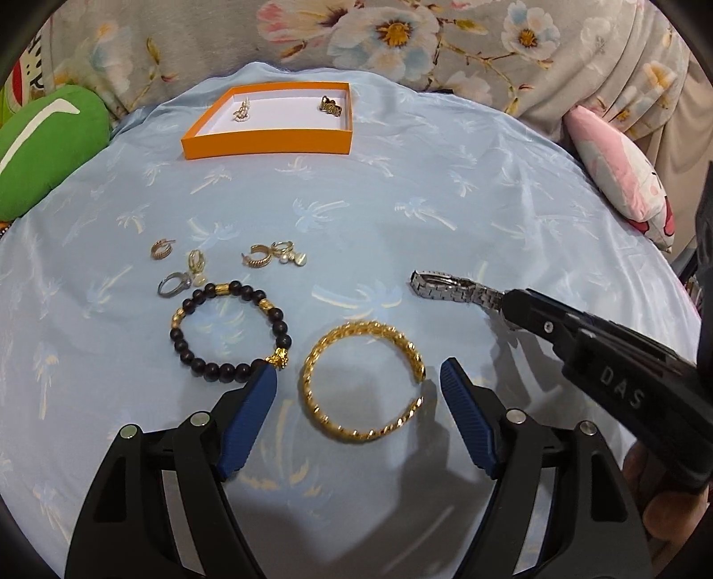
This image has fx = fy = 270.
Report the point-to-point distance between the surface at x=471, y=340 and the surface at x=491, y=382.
Approximately 2.8cm
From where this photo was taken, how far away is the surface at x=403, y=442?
Approximately 10.8cm
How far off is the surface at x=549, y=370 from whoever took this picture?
Approximately 13.7cm
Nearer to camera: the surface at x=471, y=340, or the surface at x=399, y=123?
The surface at x=471, y=340
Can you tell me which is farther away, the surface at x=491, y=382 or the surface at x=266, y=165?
The surface at x=266, y=165
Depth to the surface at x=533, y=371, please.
Approximately 13.6cm
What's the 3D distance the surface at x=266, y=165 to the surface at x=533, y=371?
Approximately 29.3cm
